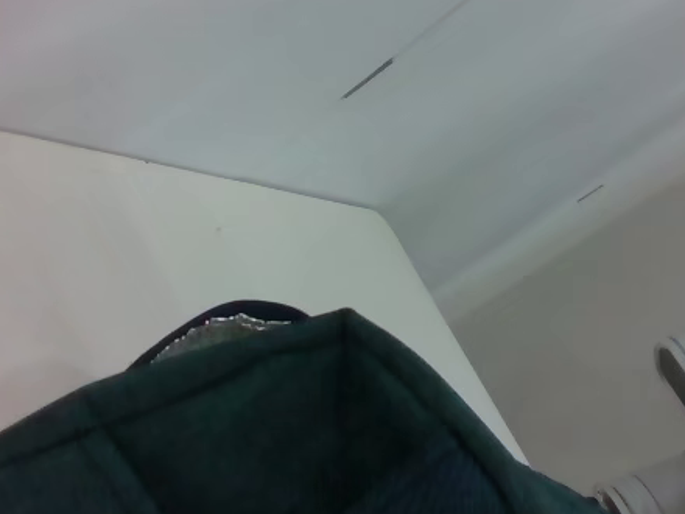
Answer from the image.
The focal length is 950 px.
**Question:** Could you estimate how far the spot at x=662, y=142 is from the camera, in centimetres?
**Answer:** 117.2 centimetres

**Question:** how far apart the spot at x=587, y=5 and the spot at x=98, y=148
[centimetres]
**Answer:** 36.7 centimetres

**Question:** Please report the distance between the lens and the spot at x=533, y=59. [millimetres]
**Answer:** 735 millimetres

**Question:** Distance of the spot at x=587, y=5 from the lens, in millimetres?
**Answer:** 689 millimetres

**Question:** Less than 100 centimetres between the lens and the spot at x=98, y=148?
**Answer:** yes

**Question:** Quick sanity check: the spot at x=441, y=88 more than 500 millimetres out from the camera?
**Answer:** yes

